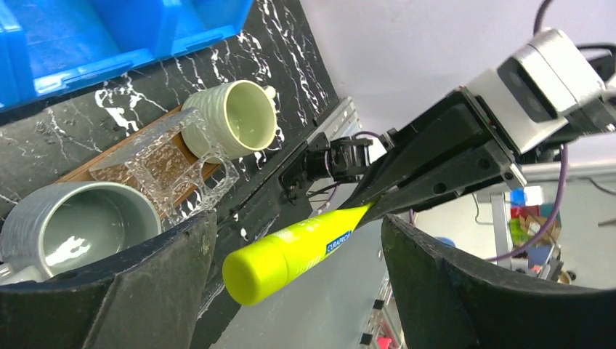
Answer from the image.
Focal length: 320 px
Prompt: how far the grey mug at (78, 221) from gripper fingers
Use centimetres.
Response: 26.9 cm.

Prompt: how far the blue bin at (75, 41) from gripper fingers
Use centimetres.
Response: 35.8 cm.

